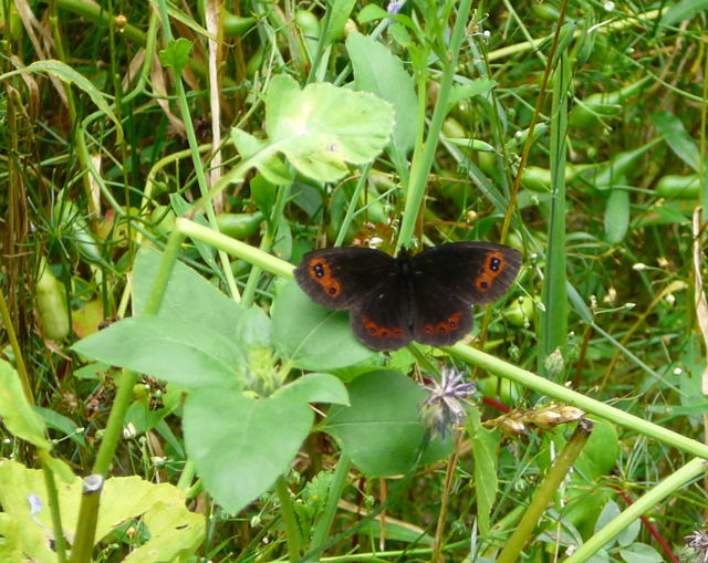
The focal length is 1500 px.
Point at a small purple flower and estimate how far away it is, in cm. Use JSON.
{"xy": [447, 400], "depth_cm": 28.5}
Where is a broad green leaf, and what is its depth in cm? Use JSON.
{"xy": [167, 351], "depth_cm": 26.4}
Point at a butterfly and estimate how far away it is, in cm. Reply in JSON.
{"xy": [409, 290], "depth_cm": 31.3}
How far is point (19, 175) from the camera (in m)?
0.435
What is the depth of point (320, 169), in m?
0.282
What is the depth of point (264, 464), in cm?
24.7
